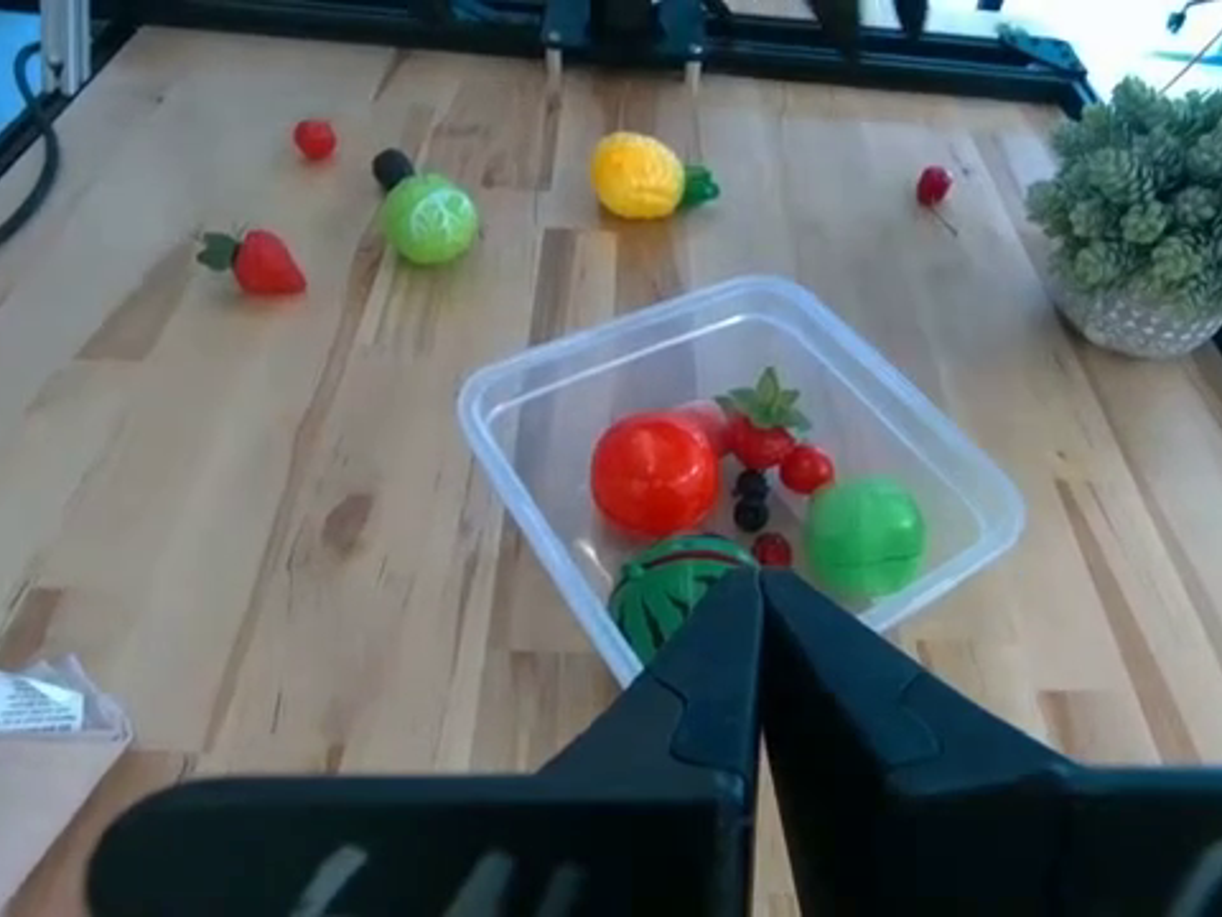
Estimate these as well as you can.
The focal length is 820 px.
If I put my fingers on the left side of the red tomato at column 653, row 472, from the camera's view, are they between the red tomato at column 653, row 472 and the green ball at column 871, row 531? no
For a vector drawn from the red tomato at column 653, row 472 to the green ball at column 871, row 531 in image coordinates, does its horizontal component point left or right? right
